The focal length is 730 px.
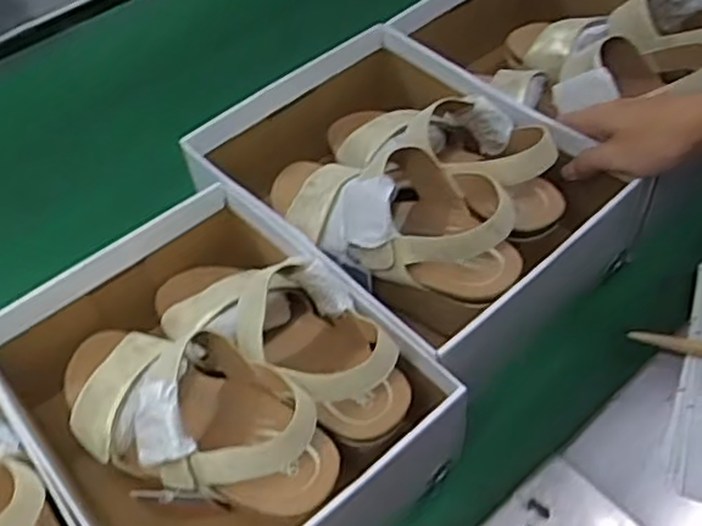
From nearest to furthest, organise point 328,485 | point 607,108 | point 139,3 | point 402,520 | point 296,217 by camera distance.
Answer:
point 328,485
point 402,520
point 607,108
point 296,217
point 139,3

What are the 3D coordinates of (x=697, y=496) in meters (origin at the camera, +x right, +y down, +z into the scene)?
(0.230, 0.155, 0.487)

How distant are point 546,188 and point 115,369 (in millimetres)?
348

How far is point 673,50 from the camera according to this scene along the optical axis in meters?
0.62

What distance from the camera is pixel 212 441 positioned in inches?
18.57

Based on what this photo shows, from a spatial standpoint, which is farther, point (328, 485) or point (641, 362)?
point (641, 362)

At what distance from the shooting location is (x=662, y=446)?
509 mm

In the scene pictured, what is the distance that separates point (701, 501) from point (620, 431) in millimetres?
65

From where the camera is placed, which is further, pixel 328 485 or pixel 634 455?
pixel 634 455

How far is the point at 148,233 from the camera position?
0.56 meters

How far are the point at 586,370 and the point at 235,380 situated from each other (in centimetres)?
27.2

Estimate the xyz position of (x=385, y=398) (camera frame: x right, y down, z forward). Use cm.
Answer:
(2.2, 8.6, 46.5)

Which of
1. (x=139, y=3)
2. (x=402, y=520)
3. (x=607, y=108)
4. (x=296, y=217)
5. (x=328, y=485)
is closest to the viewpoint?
(x=328, y=485)

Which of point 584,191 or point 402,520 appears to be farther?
point 584,191

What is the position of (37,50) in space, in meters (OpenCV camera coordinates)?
(-0.401, -0.272, 0.939)

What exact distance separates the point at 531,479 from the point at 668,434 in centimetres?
10.5

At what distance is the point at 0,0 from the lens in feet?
3.27

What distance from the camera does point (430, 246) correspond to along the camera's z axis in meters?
0.51

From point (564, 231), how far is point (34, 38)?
0.72 meters

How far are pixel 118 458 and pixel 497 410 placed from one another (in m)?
0.27

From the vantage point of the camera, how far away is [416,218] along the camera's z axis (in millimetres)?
601

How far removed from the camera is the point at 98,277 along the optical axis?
0.56m

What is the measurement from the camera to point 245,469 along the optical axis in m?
0.41
